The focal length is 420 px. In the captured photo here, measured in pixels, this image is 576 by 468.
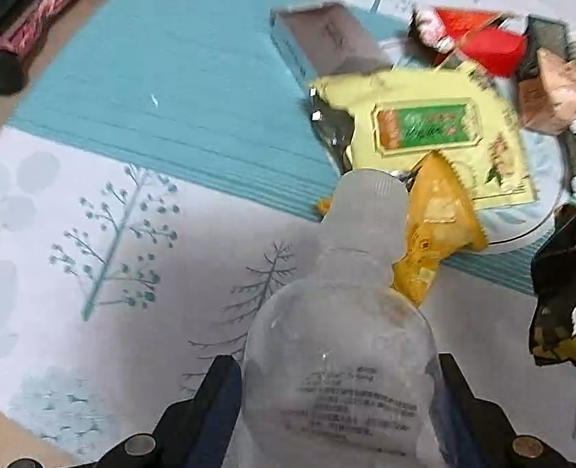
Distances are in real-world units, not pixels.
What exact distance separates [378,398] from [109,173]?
9.75 inches

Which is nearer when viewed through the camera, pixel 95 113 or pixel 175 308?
pixel 175 308

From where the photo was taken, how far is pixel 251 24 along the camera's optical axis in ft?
1.105

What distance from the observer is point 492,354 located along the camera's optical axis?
0.222 metres

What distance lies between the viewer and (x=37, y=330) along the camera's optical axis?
0.226 m

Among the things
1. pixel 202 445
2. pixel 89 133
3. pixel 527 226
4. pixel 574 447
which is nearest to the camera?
pixel 202 445

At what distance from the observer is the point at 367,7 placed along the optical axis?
352 mm

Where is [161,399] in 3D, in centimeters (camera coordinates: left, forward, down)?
(7.1, 21.2, 8.9)

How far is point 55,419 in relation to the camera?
20.4 cm

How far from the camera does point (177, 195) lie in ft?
0.868

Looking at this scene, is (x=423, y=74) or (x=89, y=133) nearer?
(x=423, y=74)

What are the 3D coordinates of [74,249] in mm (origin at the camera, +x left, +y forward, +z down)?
(139, 249, 8)

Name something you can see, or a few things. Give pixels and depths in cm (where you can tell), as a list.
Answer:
- clear plastic bottle [343,383]
- grey box [329,36]: 29.7 cm
- small orange packet [430,233]: 22.7 cm

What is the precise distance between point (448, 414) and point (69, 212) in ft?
0.853

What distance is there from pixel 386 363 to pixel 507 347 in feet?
0.576

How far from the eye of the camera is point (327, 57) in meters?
0.288

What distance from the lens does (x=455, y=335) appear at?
228 millimetres

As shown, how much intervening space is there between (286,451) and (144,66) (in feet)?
1.039
